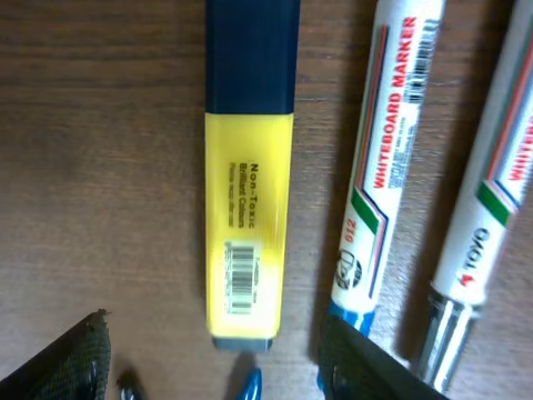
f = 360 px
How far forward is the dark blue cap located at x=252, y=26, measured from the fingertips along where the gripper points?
The dark blue cap located at x=252, y=26 is 3 cm ahead.

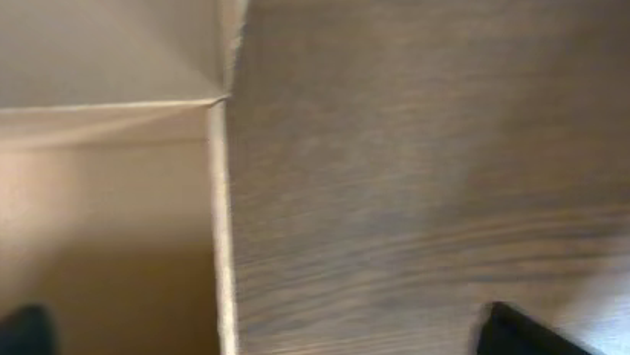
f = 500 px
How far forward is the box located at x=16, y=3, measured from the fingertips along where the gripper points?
The box located at x=16, y=3 is 11 cm ahead.

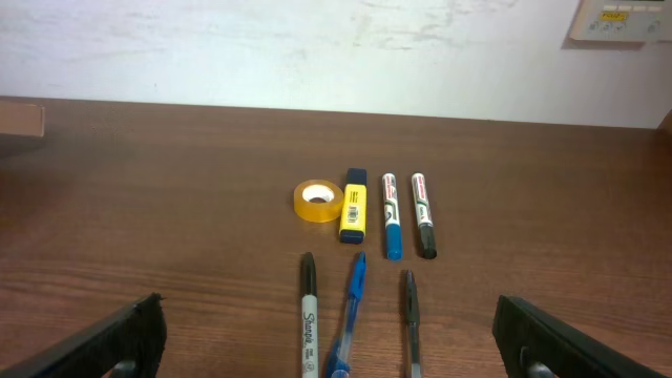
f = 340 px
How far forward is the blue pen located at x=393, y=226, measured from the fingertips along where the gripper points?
The blue pen located at x=393, y=226 is 23 cm ahead.

